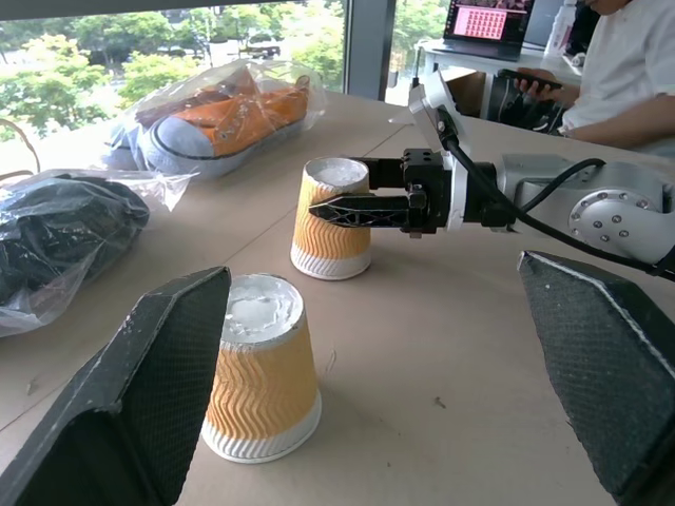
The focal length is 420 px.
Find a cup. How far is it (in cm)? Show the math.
Position in the image: (264, 411)
Opposite edges: (253, 462), (289, 283)
Apparent span = sqrt((289 - 253)^2 + (462 - 283)^2) = 183 px
True span ≈ 10.0 cm
Depth = focal length * true span / apparent span = 420 * 10.0 / 183 = 23.0 cm
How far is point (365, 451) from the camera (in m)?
0.232
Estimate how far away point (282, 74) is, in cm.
57.8
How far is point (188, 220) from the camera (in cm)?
41.7
